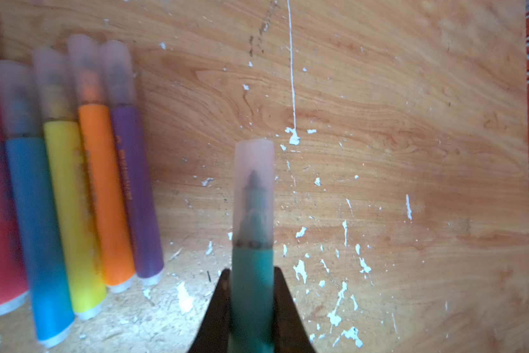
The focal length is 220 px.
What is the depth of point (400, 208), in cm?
24.5
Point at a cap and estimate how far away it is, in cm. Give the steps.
Position in the image: (51, 65)
Endpoints: (49, 48), (60, 119)
Size in the image = √((60 − 49)² + (119 − 48)²) = 72 px
Physical size ≈ 3.6 cm
Depth = focal length × physical size ÷ size in the image = 220 × 3.6 ÷ 72 = 11.0 cm
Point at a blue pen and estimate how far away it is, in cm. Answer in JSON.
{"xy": [42, 253], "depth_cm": 10.7}
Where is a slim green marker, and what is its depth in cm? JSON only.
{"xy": [250, 341], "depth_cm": 6.1}
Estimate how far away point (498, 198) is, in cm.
35.0
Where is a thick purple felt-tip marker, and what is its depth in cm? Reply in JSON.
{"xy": [115, 53], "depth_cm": 12.7}
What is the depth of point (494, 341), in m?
0.32
